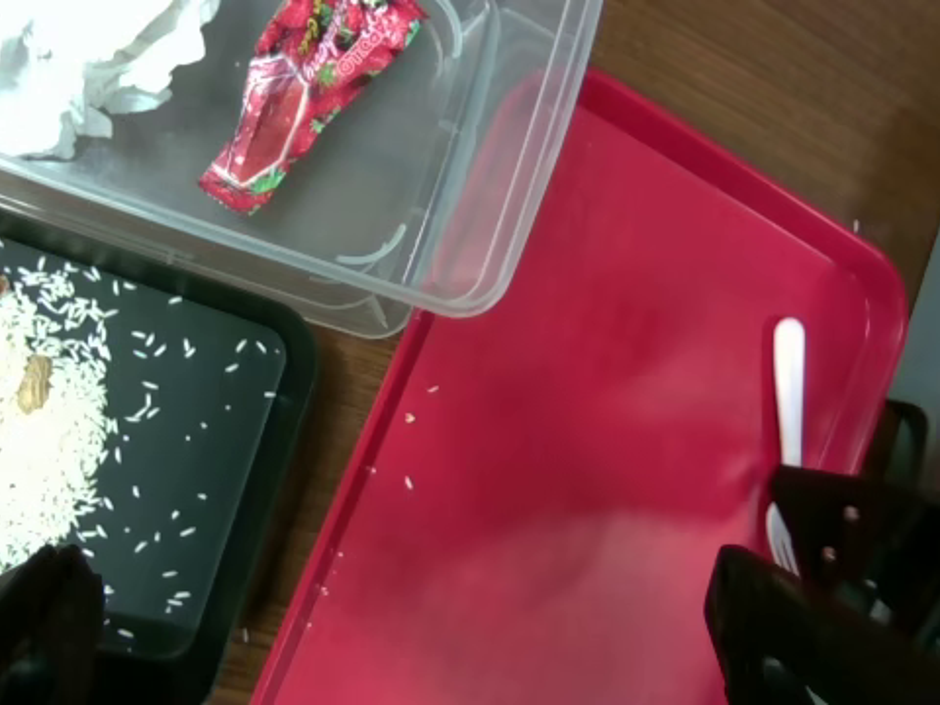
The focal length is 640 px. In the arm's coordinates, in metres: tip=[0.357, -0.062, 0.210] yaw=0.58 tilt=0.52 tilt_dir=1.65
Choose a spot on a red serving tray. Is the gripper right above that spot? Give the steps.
Red serving tray: pixel (566, 453)
Going straight down, the gripper lands at: (284, 422)
Gap right in the picture ≈ 0.152 m
Gap up in the picture ≈ -0.020 m
Picture right, in the arm's axes = (cos(yaw), sin(yaw)) = (cos(0.58), sin(0.58)) = (0.836, 0.548)
Picture up, in the arm's axes = (-sin(yaw), cos(yaw)) = (-0.548, 0.836)
Move = gap right * picture right + gap up * picture up = 0.152 * (0.836, 0.548) + (-0.020) * (-0.548, 0.836) = (0.138, 0.067) m
Goal = tip + move = (0.357, -0.062) + (0.138, 0.067) = (0.495, 0.005) m
Distance to move = sqrt(0.138^2 + 0.067^2) = 0.153 m
Lined up (within 0.02 m)? 0.153 >= 0.02, so no
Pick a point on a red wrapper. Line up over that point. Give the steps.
Red wrapper: pixel (331, 42)
Going straight down, the gripper lands at: (284, 422)
Gap right in the picture ≈ 0.017 m
Gap up in the picture ≈ 0.176 m
Picture right, in the arm's axes = (cos(yaw), sin(yaw)) = (cos(0.58), sin(0.58)) = (0.836, 0.548)
Picture up, in the arm's axes = (-sin(yaw), cos(yaw)) = (-0.548, 0.836)
Move = gap right * picture right + gap up * picture up = 0.017 * (0.836, 0.548) + 0.176 * (-0.548, 0.836) = (-0.082, 0.156) m
Goal = tip + move = (0.357, -0.062) + (-0.082, 0.156) = (0.275, 0.094) m
Distance to move = sqrt((-0.082)^2 + 0.156^2) = 0.176 m
Already lined up (within 0.02 m)? 0.176 >= 0.02, so no
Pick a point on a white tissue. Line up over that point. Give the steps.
White tissue: pixel (0, 71)
Going straight down, the gripper lands at: (284, 422)
Gap right in the picture ≈ -0.115 m
Gap up in the picture ≈ 0.144 m
Picture right, in the arm's axes = (cos(yaw), sin(yaw)) = (cos(0.58), sin(0.58)) = (0.836, 0.548)
Picture up, in the arm's axes = (-sin(yaw), cos(yaw)) = (-0.548, 0.836)
Move = gap right * picture right + gap up * picture up = -0.115 * (0.836, 0.548) + 0.144 * (-0.548, 0.836) = (-0.175, 0.057) m
Goal = tip + move = (0.357, -0.062) + (-0.175, 0.057) = (0.182, -0.005) m
Distance to move = sqrt((-0.175)^2 + 0.057^2) = 0.184 m
Already lined up (within 0.02 m)? 0.184 >= 0.02, so no
